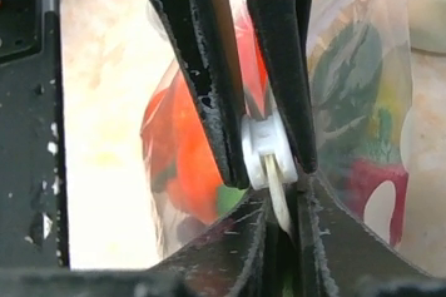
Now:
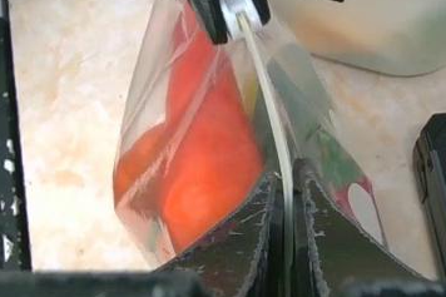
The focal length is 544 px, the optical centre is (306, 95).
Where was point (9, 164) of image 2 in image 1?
[52, 146]
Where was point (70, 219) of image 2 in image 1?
[108, 199]
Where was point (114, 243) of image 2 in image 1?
[149, 223]
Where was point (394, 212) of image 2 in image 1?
[440, 194]
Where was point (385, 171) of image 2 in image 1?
[430, 150]
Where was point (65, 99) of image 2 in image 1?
[108, 85]
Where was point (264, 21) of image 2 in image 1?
moved
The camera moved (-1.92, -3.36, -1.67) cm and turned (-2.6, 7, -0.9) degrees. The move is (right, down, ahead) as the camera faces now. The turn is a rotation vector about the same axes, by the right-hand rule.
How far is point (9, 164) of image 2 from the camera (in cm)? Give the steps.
In image 1: (52, 146)
Lens distortion: small
With the camera's turn undone = (52, 146) rotated by (2.6, -7, 0.9) degrees = (-34, 119)
Disparity in y = 119 - 164 = -45 px
Pixels from centre = 119 - 95 = 24 px
Depth = (focal length * move down - pixels from centre * move ahead) / disparity = (544 * (-3.36) - 24 * (-1.67)) / (-45) = (-1827.84 - (-40.08)) / (-45) = -1787.76 / (-45) = 39.7 cm
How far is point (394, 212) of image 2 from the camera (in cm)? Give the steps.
In image 1: (440, 194)
Lens distortion: small
With the camera's turn undone = (440, 194) rotated by (2.6, -7, 0.9) degrees = (369, 168)
Disparity in y = 168 - 212 = -44 px
Pixels from centre = 168 - 95 = 73 px
Depth = (focal length * move down - pixels from centre * move ahead) / disparity = (544 * (-3.36) - 73 * (-1.67)) / (-44) = (-1827.84 - (-121.91)) / (-44) = -1705.93 / (-44) = 38.8 cm
